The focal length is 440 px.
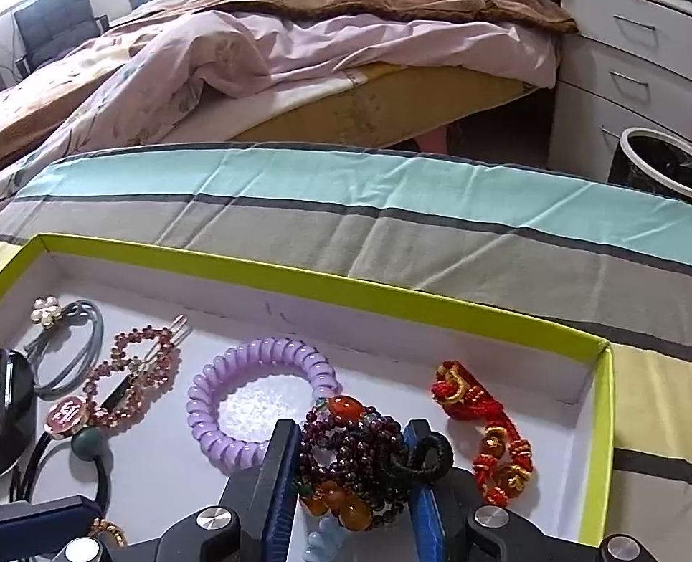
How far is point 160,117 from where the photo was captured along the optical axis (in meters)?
0.600

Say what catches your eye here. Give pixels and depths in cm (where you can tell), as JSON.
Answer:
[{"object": "striped cloth", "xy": [423, 202], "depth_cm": 21.8}, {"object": "bin", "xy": [667, 173]}, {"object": "purple coil hair tie", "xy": [257, 394]}, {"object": "dark beaded bracelet", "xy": [359, 474]}, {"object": "bed", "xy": [279, 22], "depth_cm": 71.0}]

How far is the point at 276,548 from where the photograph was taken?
72 mm

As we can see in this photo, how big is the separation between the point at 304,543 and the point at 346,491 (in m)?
0.029

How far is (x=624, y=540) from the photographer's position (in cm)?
6.1

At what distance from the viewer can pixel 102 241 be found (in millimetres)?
188

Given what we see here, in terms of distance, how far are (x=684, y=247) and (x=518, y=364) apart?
0.132 metres

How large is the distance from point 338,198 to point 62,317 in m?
0.159

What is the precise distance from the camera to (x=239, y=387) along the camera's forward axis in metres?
0.155

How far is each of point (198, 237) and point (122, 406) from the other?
0.104m

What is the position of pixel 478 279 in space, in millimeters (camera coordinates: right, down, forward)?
(55, -1, 179)

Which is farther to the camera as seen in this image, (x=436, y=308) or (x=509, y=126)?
(x=509, y=126)

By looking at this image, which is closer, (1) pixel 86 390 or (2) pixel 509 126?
(1) pixel 86 390

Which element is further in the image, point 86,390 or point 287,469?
point 86,390

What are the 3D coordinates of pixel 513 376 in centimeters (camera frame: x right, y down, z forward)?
(5.4, 3.0, 13.3)

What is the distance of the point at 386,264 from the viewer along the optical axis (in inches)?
7.57

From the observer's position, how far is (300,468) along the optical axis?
0.108m

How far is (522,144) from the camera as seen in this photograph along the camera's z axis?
46.99 inches
